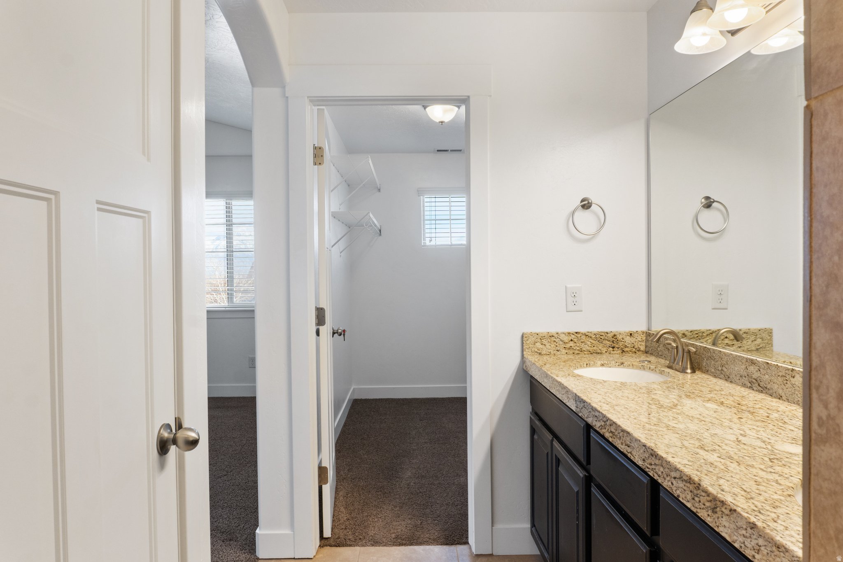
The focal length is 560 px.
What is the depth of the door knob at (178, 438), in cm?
120.2
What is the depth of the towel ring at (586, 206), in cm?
250.3
